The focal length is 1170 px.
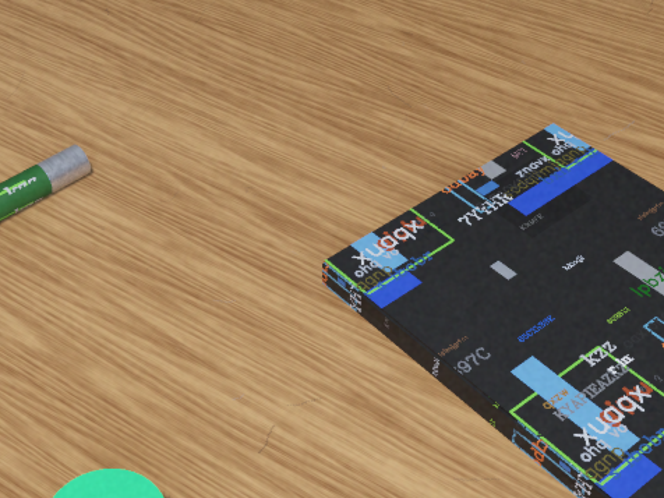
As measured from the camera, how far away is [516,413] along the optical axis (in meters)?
0.408

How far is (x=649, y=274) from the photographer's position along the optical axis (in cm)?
45.7

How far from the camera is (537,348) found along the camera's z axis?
1.411 ft

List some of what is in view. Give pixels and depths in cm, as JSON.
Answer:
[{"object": "battery", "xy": [32, 184], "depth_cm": 49.4}]

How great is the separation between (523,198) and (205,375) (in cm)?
15.3

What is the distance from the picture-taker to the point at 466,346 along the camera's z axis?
430mm

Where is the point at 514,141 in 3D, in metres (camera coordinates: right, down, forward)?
(0.082, -0.048, 0.534)

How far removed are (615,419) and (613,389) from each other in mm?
13

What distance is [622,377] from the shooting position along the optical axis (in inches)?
16.55

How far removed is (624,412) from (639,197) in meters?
0.114

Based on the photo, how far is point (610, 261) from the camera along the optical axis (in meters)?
0.462

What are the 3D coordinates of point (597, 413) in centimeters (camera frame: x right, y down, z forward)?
(9.1, 5.7, 40.9)

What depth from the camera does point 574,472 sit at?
393 millimetres

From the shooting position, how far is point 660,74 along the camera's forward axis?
571 mm
